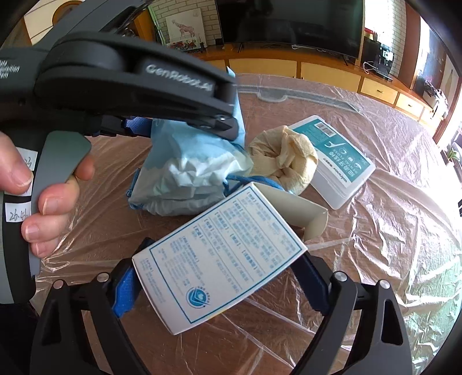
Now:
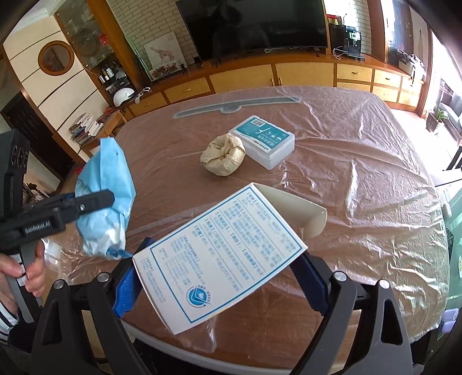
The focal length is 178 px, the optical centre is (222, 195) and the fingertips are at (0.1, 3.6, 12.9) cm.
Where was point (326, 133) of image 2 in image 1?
[394, 166]
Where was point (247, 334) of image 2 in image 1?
out of view
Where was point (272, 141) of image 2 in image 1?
[350, 168]
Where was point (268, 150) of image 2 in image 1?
[346, 182]
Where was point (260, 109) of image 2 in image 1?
[314, 108]
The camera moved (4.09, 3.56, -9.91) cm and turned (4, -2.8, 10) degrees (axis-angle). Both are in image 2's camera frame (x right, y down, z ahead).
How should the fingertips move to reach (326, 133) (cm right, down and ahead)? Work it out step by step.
In image 1: (394, 166)
Lens distortion: too large to triangulate
Depth by eye ≈ 22.5 cm
Right of the camera ≈ 15.8 cm
Down from the camera ≈ -9.5 cm
Offset = (right, down, depth) - fingertips = (15.8, -9.5, 22.5) - (0.1, 3.6, 12.9) = (15.7, -13.1, 9.6) cm
Between the fingers? no
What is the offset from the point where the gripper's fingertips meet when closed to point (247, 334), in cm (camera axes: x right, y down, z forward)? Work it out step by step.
In image 1: out of view, so can't triangulate
Depth by eye ≈ 12.8 cm
Right of the camera ≈ 2.3 cm
Down from the camera ≈ 13.0 cm
Offset = (right, down, depth) - fingertips = (2.3, 13.0, 12.8) - (0.1, 3.6, 12.9) = (2.2, 9.4, -0.1) cm
Between the fingers? no
